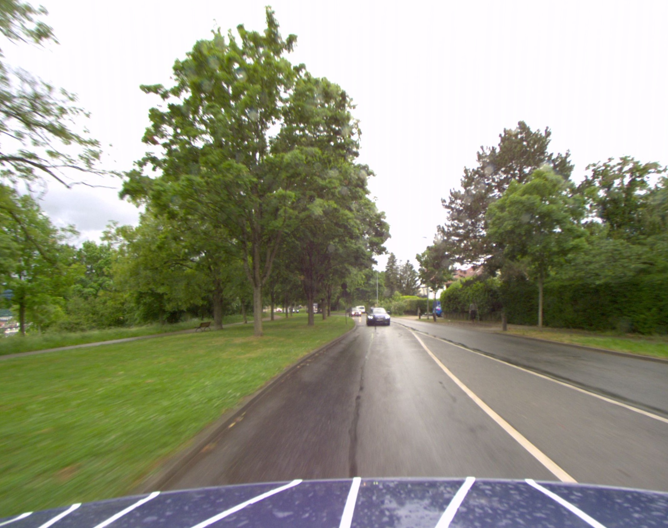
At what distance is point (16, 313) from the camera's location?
30.4 m

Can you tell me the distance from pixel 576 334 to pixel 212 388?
1528 cm

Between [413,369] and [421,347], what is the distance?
4.40m

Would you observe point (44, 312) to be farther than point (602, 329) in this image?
Yes

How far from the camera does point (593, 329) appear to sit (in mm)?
13973

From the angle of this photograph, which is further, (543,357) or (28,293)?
(28,293)

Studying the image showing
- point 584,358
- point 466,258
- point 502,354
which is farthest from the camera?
point 466,258

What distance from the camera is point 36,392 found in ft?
21.4

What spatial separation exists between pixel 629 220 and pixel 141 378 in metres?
25.5

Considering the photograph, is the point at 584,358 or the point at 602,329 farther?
the point at 602,329

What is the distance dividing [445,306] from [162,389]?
109 ft

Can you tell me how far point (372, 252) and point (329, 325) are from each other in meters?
7.59

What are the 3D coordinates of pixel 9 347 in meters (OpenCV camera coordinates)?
(-16.80, 4.45, 18.39)

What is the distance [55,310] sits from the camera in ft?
106

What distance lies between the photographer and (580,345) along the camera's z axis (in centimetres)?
1059

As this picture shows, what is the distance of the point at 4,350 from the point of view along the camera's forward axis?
1800 centimetres

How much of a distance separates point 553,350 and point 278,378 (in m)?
9.11

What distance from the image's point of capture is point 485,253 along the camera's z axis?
23.0 m

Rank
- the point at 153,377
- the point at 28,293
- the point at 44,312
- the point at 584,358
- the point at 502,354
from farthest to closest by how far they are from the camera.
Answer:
the point at 44,312
the point at 28,293
the point at 502,354
the point at 584,358
the point at 153,377

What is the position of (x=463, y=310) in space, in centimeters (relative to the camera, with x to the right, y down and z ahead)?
(1243, 439, 3082)

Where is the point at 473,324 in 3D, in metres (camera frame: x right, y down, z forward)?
(10.43, 4.50, 23.80)

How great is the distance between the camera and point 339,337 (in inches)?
642

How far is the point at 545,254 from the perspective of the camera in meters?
13.4
